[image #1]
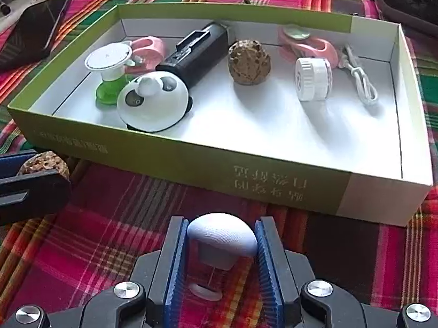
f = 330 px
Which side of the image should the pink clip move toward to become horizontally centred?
right

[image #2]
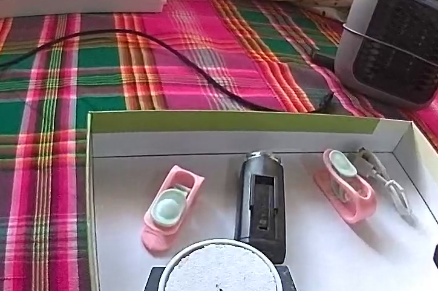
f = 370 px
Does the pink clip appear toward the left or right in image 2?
right

